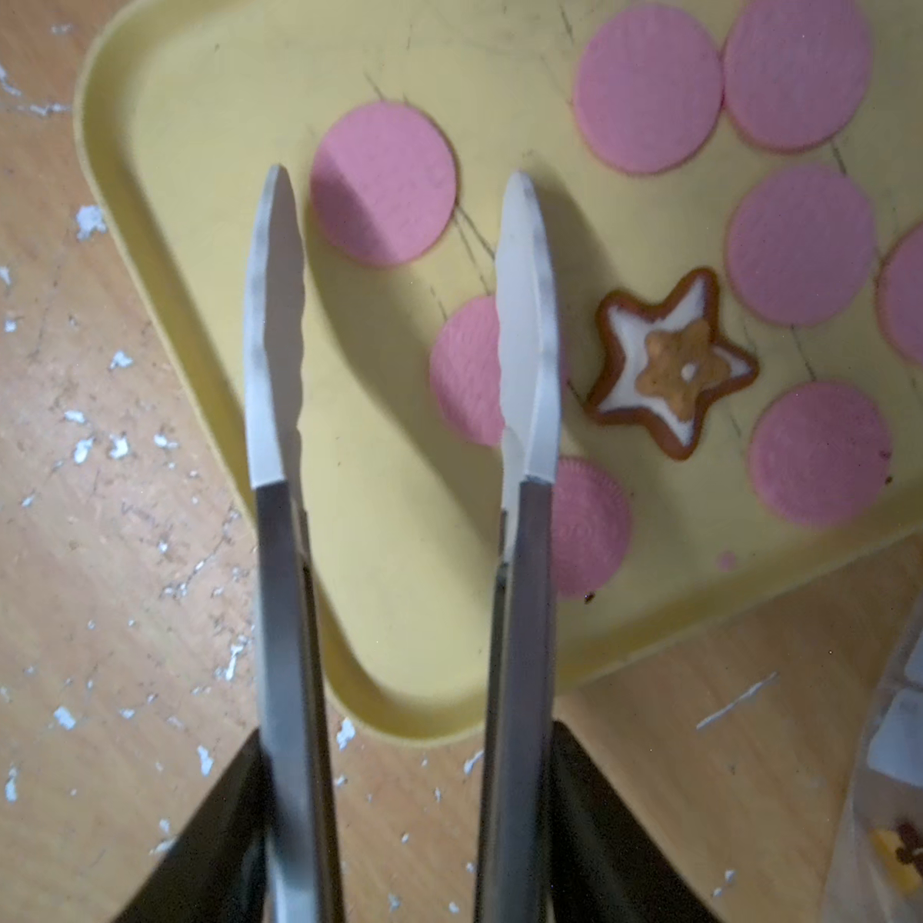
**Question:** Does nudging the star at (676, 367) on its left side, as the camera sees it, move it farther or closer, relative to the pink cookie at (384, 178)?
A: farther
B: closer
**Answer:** A

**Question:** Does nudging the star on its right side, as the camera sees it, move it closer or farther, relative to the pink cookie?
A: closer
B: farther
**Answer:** A

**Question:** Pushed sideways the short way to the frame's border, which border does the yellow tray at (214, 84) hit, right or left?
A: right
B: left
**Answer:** B

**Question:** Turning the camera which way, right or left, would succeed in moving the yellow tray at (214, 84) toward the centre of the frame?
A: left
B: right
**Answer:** A

